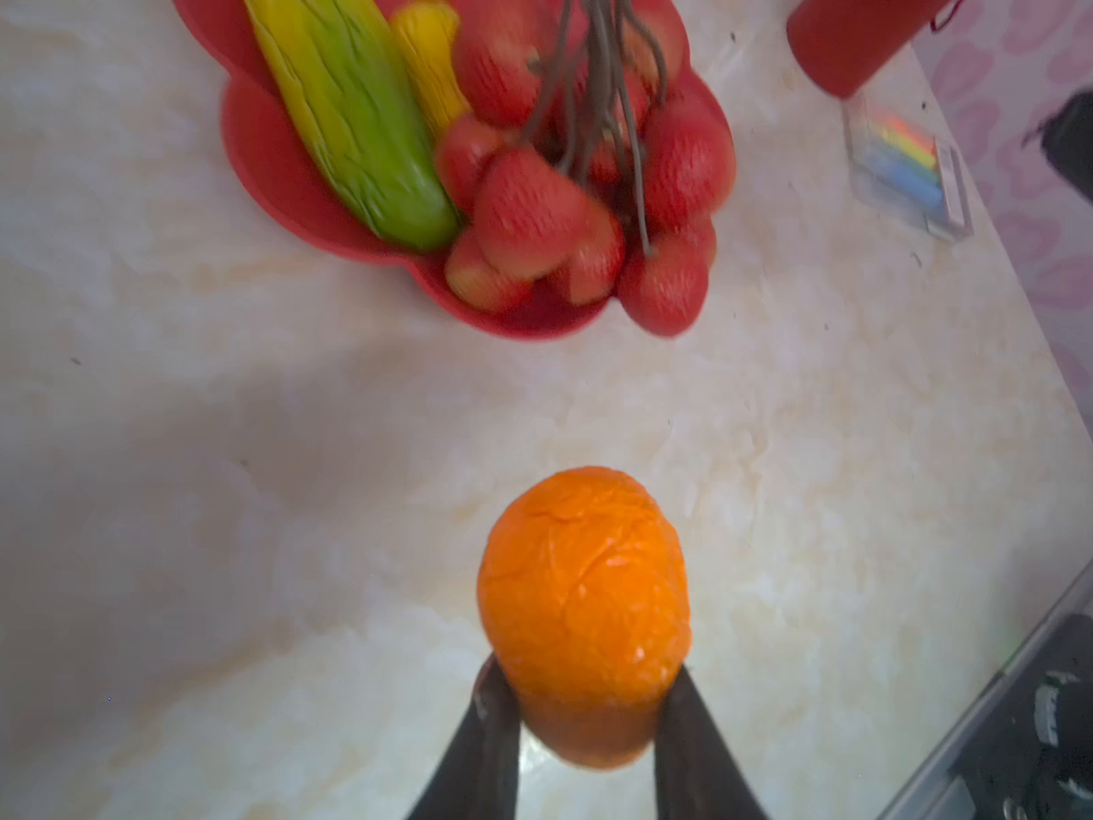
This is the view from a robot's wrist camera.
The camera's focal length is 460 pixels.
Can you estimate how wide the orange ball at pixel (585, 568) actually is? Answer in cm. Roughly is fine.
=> 3 cm, roughly.
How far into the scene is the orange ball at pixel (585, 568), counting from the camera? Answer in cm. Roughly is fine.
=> Around 7 cm.
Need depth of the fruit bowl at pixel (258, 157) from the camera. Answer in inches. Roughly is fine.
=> I'd estimate 7 in.
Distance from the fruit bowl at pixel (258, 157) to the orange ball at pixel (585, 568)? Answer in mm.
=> I get 184 mm.
